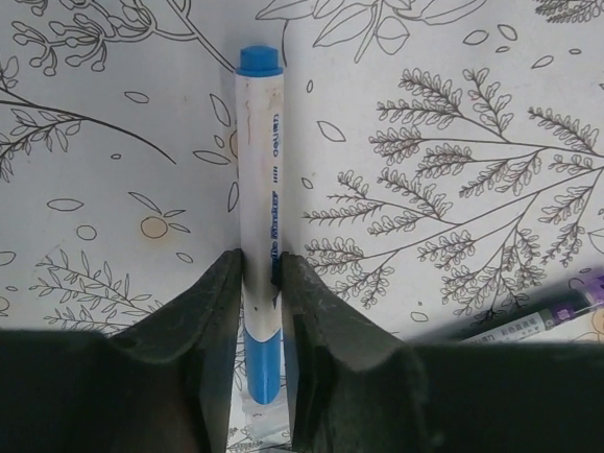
<question>Looking at this photo, what's the depth of the pen seen at x=259, y=73?
[A] 24 centimetres
[B] 12 centimetres</question>
<answer>B</answer>
